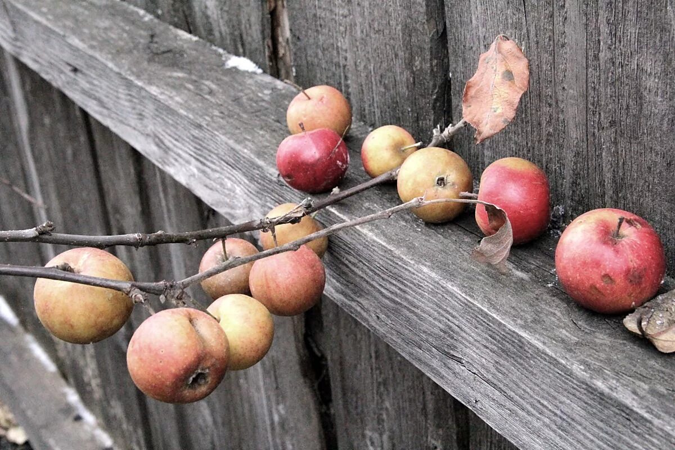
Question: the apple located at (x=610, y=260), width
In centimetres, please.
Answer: 5.8 centimetres, roughly.

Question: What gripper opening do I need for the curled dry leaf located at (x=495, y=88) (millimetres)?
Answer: Roughly 30 millimetres.

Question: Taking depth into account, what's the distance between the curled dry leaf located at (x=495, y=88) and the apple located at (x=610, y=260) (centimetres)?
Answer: Best guess: 12.7 centimetres.

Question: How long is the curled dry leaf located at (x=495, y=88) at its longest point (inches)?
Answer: around 2.4 inches

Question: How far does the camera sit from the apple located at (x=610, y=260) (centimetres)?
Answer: 58.4 centimetres, roughly.

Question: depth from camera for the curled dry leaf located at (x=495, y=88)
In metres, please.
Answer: I'd say 0.651 metres.

